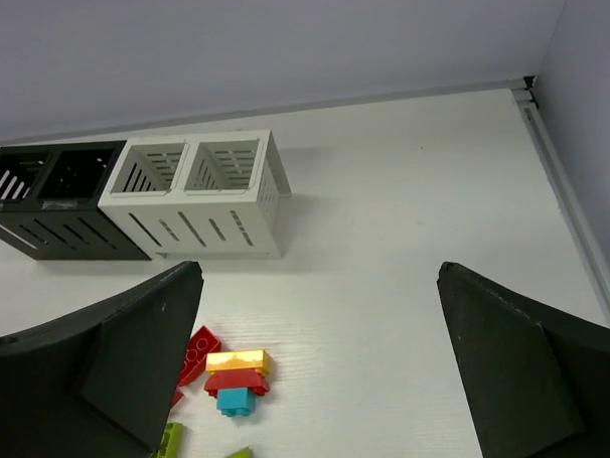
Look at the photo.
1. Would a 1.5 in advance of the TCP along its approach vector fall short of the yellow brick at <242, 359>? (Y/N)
Y.
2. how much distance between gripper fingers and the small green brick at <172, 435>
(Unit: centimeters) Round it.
36 cm.
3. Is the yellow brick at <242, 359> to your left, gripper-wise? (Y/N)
Y.
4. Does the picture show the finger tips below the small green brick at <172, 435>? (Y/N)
N.
